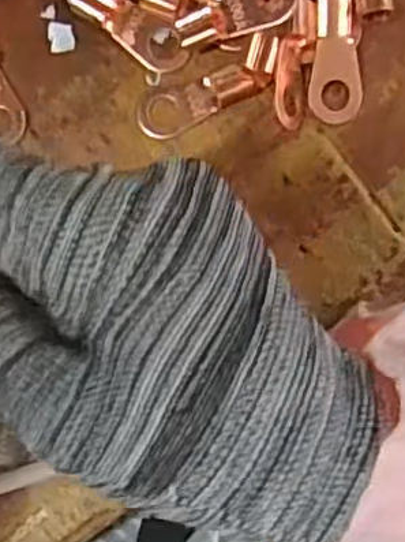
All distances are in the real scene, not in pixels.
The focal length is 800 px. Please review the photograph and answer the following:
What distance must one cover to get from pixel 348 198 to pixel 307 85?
1.60 inches

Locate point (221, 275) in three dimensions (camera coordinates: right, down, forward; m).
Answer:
(0.004, 0.001, 0.153)

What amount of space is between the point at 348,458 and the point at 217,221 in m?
0.057

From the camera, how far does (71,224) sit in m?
0.149

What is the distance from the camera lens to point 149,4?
27.7cm

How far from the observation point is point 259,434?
156 mm

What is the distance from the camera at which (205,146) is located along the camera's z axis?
11.01 inches

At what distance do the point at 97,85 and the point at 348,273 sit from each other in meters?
0.108

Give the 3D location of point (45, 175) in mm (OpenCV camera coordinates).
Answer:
(-30, -18, 155)

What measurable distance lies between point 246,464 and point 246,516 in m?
0.014

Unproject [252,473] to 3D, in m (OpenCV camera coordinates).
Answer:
(0.010, 0.041, 0.158)

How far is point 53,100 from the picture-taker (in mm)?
283

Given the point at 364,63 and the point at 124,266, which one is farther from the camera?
the point at 364,63

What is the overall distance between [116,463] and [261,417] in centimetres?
3.0

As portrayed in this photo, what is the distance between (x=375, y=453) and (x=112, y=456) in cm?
5.6

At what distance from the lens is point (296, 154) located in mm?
277

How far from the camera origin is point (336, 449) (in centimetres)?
16.5

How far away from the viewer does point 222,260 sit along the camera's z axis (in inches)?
6.09

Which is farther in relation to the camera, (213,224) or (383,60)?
(383,60)

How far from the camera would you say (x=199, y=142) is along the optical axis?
0.918 ft

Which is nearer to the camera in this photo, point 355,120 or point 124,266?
point 124,266
